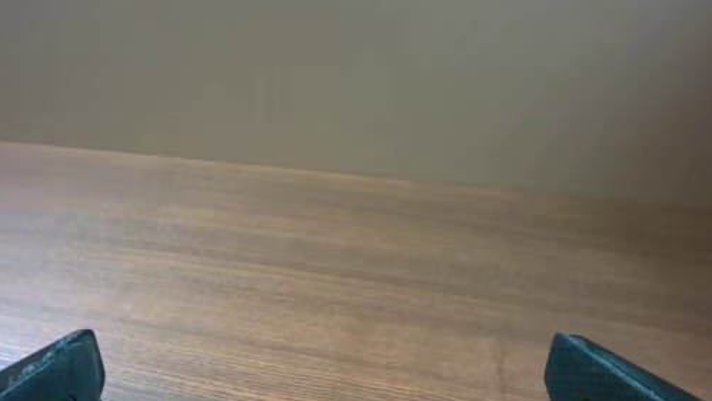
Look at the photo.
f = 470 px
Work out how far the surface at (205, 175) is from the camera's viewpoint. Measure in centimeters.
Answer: 61.1 cm
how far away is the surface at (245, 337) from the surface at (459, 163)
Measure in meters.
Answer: 0.370 m
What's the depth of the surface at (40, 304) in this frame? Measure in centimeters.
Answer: 37.4 cm
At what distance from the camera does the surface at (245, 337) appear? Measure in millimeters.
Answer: 358 mm
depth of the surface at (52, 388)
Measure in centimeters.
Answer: 7.6 cm
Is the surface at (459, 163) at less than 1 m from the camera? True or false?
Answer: True
